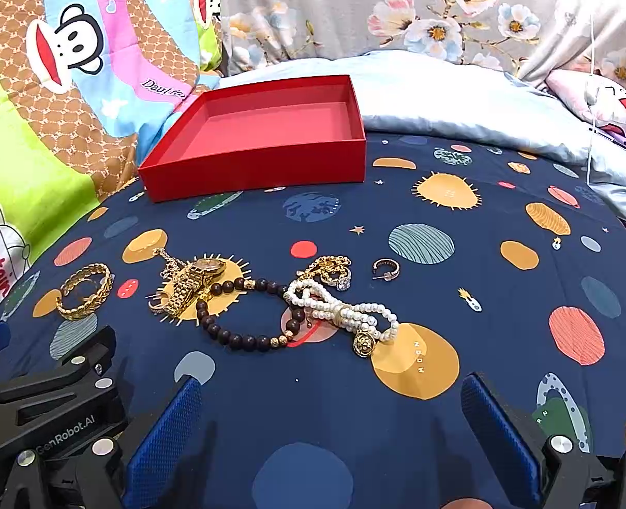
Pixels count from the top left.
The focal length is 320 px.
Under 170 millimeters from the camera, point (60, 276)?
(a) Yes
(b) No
(b)

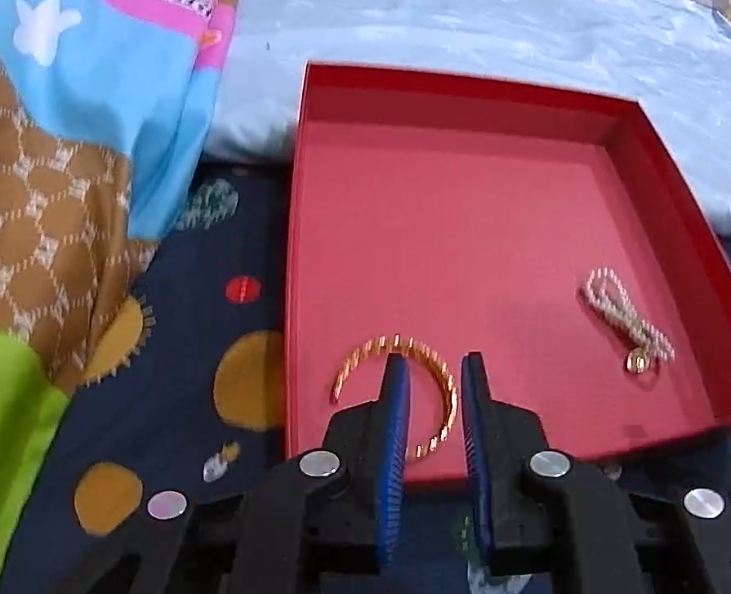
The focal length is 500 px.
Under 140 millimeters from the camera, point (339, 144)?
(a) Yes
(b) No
(b)

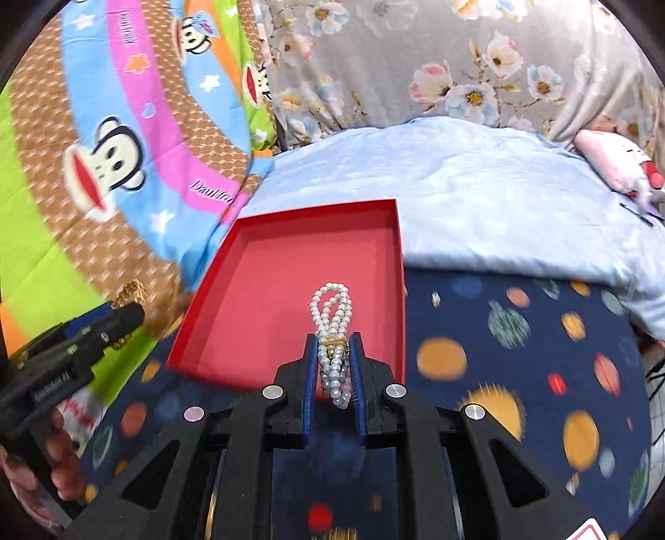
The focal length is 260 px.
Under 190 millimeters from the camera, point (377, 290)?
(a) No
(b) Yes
(a)

